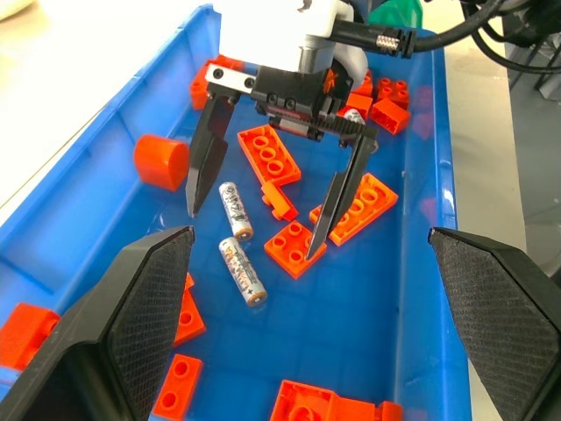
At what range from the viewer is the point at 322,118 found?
180 mm

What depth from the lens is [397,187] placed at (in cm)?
26.0

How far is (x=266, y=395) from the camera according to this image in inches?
7.06

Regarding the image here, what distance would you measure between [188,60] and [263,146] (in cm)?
11.7

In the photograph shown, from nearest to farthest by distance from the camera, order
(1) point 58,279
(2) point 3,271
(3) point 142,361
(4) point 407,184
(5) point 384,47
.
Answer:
(3) point 142,361, (5) point 384,47, (2) point 3,271, (1) point 58,279, (4) point 407,184

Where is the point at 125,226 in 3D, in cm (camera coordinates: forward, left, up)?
(24.2, 11.0, -1.0)

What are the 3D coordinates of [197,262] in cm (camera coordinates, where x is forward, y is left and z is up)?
(22.5, 5.5, -3.3)

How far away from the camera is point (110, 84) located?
34.3 centimetres

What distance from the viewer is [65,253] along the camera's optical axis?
0.21 metres

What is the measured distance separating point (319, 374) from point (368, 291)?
0.06 meters

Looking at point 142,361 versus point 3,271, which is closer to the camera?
point 142,361

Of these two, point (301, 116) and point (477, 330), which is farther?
point (301, 116)

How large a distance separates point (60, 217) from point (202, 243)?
85 mm

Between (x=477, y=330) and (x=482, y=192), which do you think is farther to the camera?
(x=482, y=192)

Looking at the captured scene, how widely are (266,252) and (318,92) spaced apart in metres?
0.11

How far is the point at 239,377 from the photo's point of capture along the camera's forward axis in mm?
184

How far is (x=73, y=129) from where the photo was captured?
0.30m

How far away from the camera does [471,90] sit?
342 mm

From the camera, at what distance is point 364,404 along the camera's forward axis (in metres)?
0.16

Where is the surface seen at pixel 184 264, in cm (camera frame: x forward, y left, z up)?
(9.5, 2.7, -1.4)

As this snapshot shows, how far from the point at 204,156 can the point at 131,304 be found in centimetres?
14.9

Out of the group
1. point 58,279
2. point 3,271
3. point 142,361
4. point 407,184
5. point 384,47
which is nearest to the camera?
point 142,361

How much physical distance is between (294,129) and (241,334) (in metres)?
0.12
